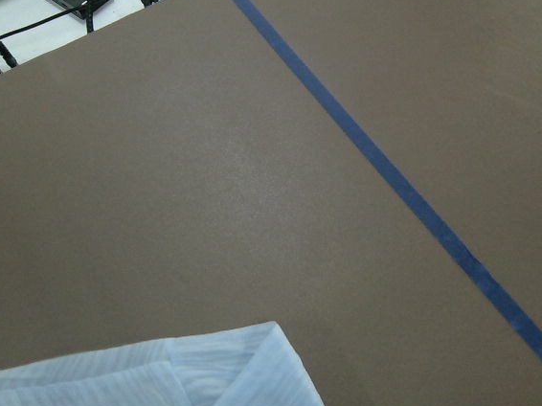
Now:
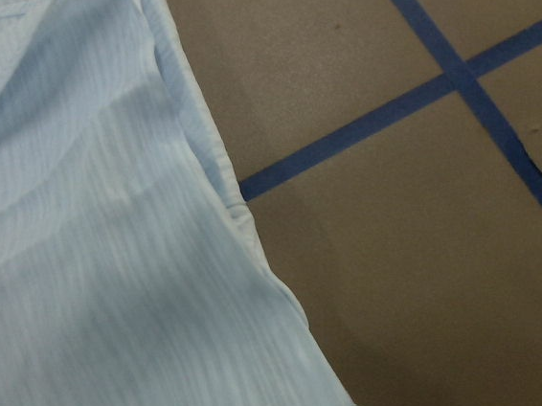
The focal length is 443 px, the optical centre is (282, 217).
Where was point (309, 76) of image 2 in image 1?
out of view
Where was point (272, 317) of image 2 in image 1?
out of view
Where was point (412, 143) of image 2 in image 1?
out of view
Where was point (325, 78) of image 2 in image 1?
out of view
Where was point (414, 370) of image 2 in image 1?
out of view
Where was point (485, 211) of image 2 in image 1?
out of view
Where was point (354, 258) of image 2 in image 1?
out of view
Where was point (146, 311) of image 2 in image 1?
out of view
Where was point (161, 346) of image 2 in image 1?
out of view
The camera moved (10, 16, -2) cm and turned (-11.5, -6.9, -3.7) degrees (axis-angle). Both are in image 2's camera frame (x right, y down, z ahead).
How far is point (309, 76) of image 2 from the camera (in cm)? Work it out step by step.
Match in image 1: out of view, so can't triangulate
Depth ≈ 20.9 cm
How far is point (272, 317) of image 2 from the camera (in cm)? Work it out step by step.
Match in image 1: out of view, so can't triangulate
Depth ≈ 17.6 cm
